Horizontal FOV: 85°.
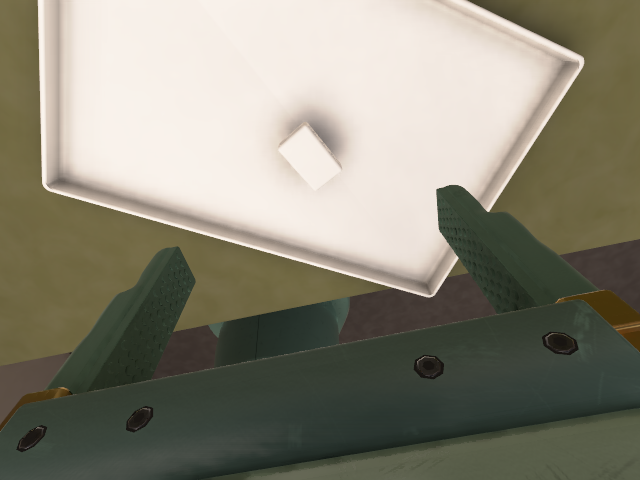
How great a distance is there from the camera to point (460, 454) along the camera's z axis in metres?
0.045

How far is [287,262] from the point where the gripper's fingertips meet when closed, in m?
0.282

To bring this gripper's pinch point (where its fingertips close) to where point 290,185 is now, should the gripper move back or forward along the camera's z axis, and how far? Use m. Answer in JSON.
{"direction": "forward", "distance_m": 0.224}

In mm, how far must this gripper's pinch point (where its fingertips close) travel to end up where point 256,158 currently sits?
232

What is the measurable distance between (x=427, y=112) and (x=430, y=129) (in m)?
0.017

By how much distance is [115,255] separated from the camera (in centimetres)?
41.8

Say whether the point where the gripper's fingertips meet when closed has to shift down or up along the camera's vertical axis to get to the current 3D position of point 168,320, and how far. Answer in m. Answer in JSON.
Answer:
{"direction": "down", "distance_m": 0.031}

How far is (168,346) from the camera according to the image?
150.2 cm

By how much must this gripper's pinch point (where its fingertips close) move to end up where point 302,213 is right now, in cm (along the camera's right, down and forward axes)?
(-1.5, -2.9, 24.1)

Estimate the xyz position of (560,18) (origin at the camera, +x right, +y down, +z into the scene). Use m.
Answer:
(0.215, -0.198, 0.313)

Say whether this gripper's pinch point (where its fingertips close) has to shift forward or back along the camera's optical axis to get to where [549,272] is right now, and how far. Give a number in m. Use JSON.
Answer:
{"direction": "back", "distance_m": 0.066}

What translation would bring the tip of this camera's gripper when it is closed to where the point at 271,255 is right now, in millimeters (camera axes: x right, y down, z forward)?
(-54, 20, 273)

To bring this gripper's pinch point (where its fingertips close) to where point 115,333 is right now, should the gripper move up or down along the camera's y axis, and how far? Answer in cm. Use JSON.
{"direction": "down", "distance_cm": 3.0}

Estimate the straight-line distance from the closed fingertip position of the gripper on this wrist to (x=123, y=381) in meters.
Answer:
0.084

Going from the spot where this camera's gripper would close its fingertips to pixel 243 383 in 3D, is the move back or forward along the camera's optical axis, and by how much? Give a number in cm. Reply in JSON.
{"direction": "back", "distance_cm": 9.0}

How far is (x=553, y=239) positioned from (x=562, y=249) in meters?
0.022

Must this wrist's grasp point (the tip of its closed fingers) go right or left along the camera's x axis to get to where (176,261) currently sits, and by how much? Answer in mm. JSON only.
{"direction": "left", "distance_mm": 55}

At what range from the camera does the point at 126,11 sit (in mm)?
295

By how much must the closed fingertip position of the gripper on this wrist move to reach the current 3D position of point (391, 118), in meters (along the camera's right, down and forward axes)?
(0.075, -0.119, 0.193)

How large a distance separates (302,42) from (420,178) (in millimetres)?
178
